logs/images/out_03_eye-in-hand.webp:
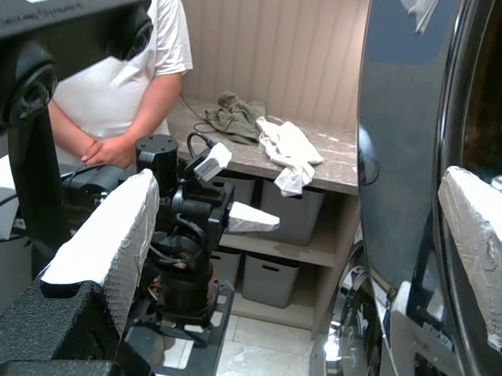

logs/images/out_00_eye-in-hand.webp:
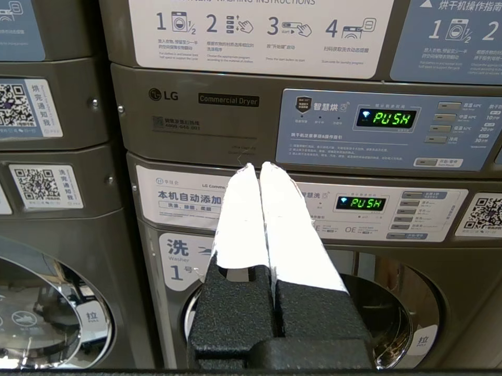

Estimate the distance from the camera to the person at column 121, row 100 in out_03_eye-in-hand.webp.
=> Roughly 3.5 ft.
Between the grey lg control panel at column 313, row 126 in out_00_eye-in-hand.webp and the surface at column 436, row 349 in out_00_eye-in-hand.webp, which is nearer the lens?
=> The grey lg control panel at column 313, row 126 in out_00_eye-in-hand.webp.
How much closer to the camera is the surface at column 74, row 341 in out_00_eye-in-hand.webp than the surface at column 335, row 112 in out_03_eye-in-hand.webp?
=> 2.8 ft.
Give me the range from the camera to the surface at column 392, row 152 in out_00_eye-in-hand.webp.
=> Roughly 1.5 ft.
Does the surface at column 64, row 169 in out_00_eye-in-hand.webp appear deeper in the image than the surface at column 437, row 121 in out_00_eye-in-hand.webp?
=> Yep.
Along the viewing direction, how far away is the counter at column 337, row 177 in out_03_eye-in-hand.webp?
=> Roughly 4.2 ft.
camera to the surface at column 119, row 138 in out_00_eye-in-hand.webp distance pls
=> Roughly 1.7 ft.
